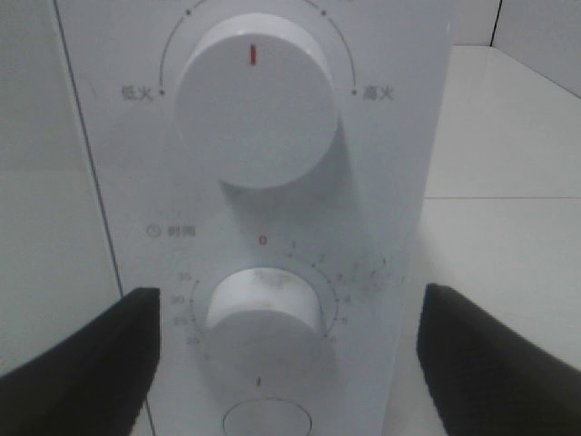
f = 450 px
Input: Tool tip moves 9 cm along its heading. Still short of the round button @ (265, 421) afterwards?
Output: No
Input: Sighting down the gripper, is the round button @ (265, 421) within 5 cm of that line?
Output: No
